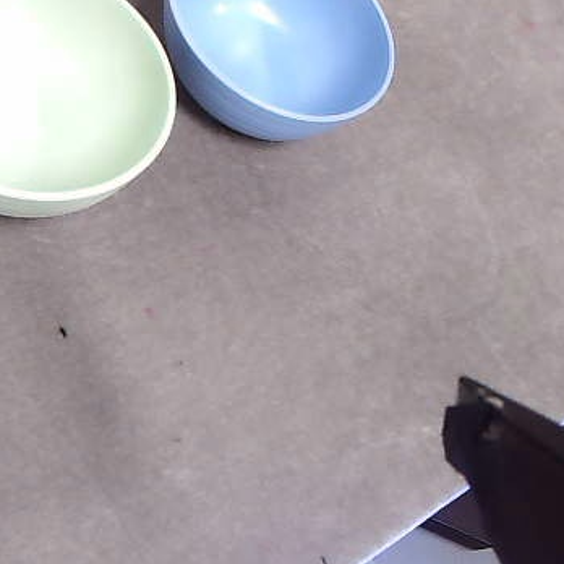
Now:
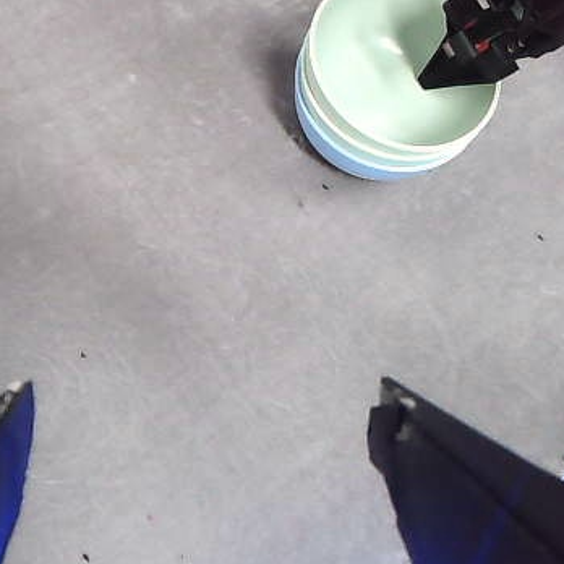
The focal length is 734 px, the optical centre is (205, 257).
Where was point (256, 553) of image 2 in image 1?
on the gripper
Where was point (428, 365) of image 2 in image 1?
[469, 251]
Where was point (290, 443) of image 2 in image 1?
[319, 282]
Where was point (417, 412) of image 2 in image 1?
on the gripper
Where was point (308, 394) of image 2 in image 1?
[344, 240]
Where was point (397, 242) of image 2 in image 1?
[449, 128]
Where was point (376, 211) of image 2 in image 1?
[431, 94]
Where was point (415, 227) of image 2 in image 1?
[467, 121]
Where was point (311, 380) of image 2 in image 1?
[349, 227]
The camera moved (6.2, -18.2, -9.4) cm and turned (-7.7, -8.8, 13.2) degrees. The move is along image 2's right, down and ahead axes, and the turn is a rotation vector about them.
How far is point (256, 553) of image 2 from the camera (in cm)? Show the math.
Match in image 1: it moves with the camera, so can't triangulate
Depth by eye ≈ 8.0 cm
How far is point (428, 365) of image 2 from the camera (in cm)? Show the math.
Match in image 1: (469, 251)
Lens distortion: small
Without the rotation = (469, 251) rotated by (7.7, 8.8, -13.2) degrees = (588, 69)
Disparity in y = 69 − 365 = -296 px
Pixels from centre = 69 − 257 = -188 px
Depth = (focal length × move down − pixels from centre × move ahead) ÷ disparity = (734 × (-18.2) − (-188) × (-9.4)) ÷ (-296) = (-13358.8 − 1767.2) ÷ (-296) = -15126 ÷ (-296) = 51.1 cm
